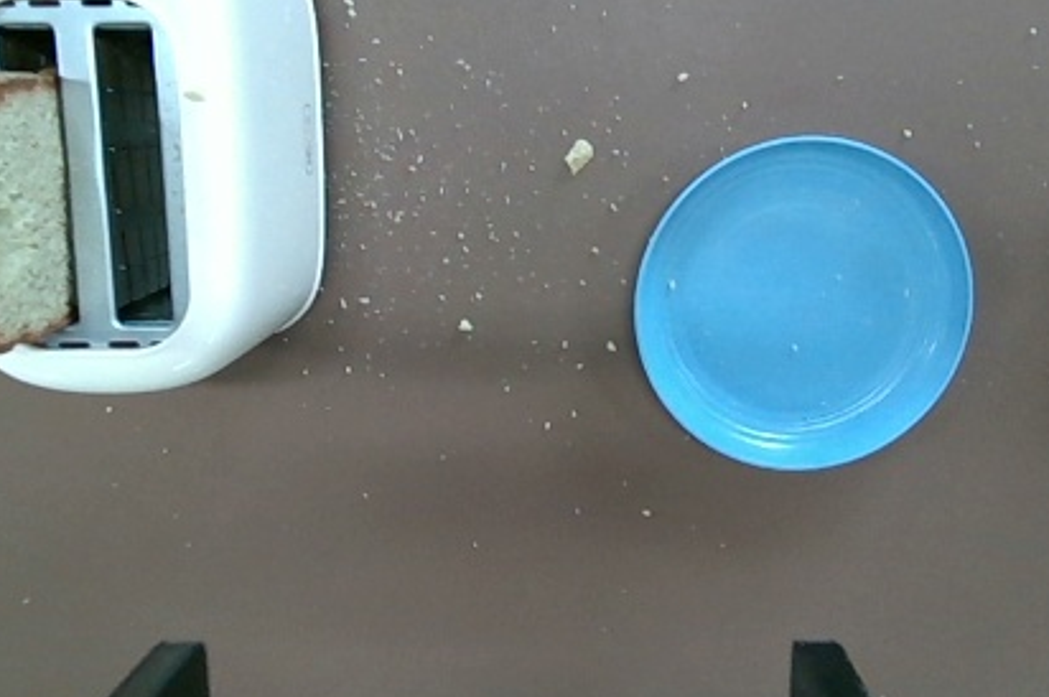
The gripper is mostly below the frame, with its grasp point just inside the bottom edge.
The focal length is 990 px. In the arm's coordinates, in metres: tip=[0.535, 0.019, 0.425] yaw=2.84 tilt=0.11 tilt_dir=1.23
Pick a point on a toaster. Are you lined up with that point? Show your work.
Toaster: at (169, 13)
Where the gripper would land: (551, 249)
Error right in the image ~ -0.153 m
Error up in the image ~ 0.128 m
Image right, in the arm's axes = (cos(yaw), sin(yaw)) = (cos(2.84), sin(2.84)) = (-0.955, 0.297)
Image up, in the arm's axes = (-sin(yaw), cos(yaw)) = (-0.297, -0.955)
Move = error right * image right + error up * image up = -0.153 * (-0.955, 0.297) + 0.128 * (-0.297, -0.955) = (0.108, -0.168) m
New position = tip + move = (0.535, 0.019) + (0.108, -0.168) = (0.643, -0.149) m
Distance to move = sqrt(0.108**2 + (-0.168)**2) = 0.200 m
Lined up (within 0.02 m)? 0.200 >= 0.02, so no
